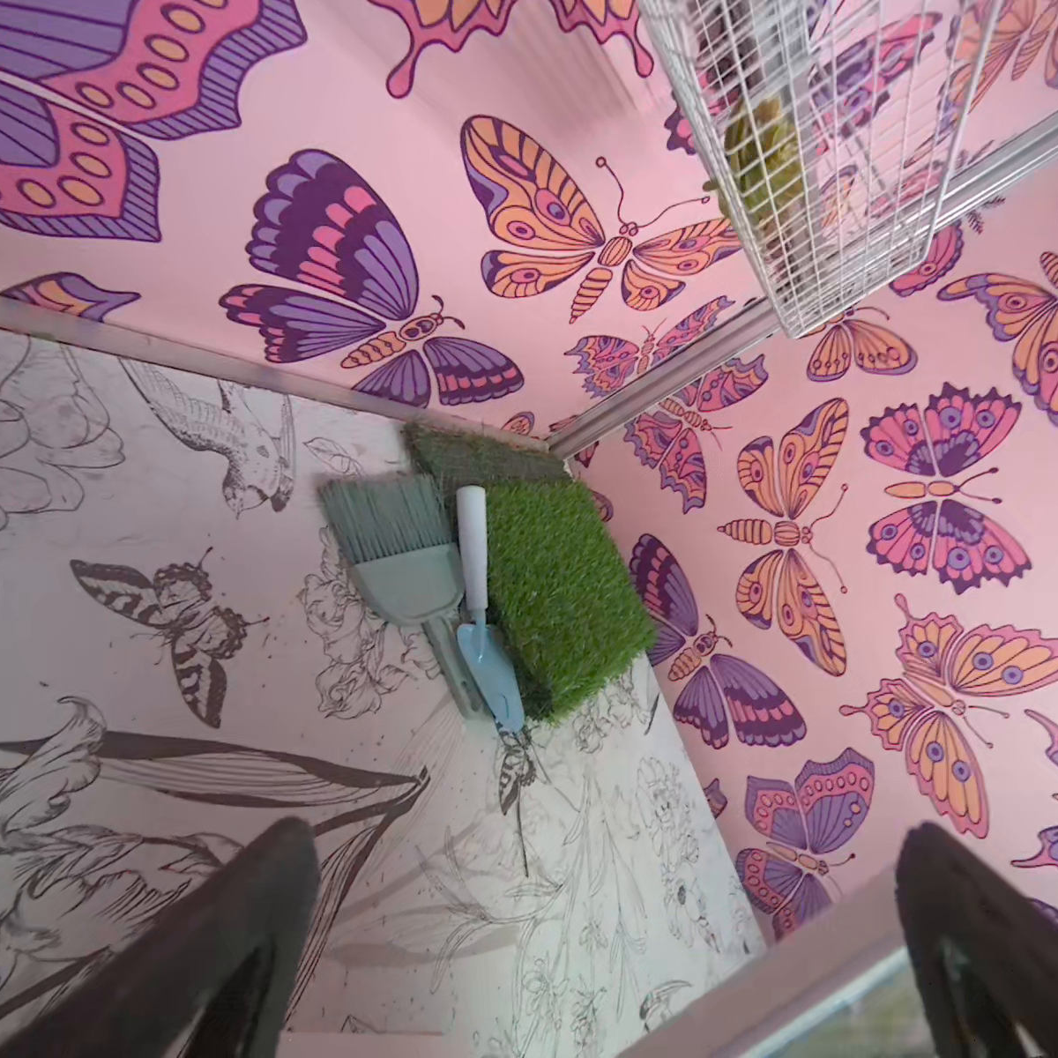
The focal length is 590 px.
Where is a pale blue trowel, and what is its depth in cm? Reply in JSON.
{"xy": [477, 641], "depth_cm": 49.6}
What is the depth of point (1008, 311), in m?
0.701
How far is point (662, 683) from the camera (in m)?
0.861
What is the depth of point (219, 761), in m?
0.295
